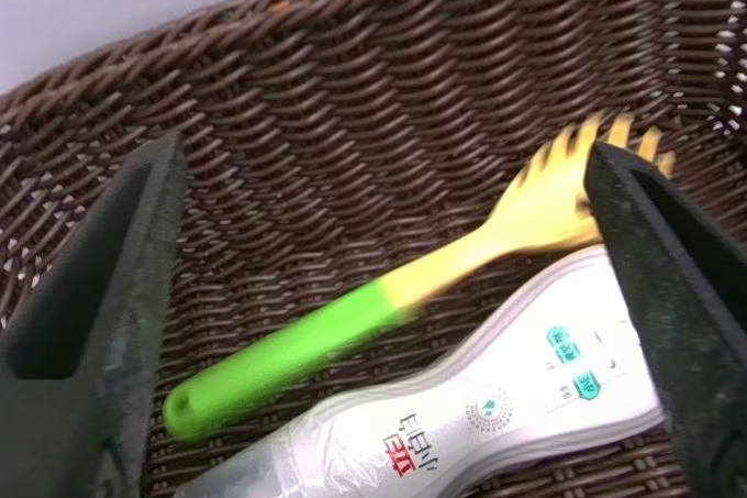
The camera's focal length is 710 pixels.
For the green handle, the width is 2 cm.
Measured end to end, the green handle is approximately 9 cm.
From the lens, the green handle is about 24 cm away.
